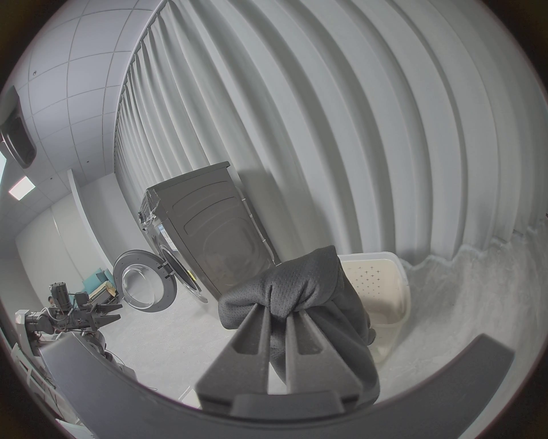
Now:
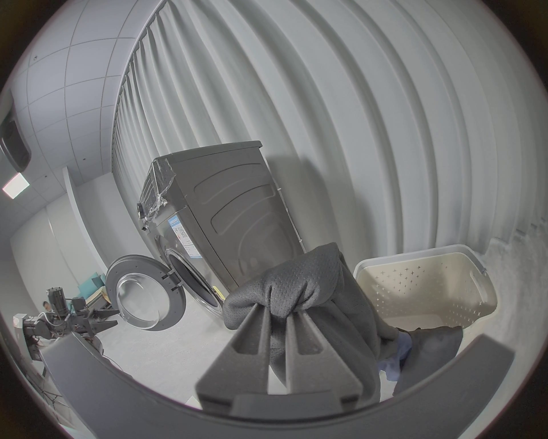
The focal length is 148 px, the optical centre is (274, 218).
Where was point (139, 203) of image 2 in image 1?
[140, 211]
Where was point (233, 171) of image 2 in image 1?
[202, 190]
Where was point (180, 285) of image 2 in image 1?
[172, 274]
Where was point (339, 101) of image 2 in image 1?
[293, 122]
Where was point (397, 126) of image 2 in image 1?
[344, 141]
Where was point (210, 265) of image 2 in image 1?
[185, 259]
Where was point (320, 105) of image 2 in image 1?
[280, 126]
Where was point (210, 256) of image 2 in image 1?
[184, 252]
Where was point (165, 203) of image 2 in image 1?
[155, 217]
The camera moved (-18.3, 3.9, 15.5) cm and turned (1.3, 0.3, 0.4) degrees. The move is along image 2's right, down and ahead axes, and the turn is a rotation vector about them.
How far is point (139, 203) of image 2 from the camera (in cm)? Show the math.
Match in image 1: (140, 211)
Lens distortion: too large to triangulate
Depth ≈ 41.7 cm
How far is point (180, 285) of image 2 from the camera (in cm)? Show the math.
Match in image 1: (172, 274)
Lens distortion: too large to triangulate
Depth ≈ 64.3 cm
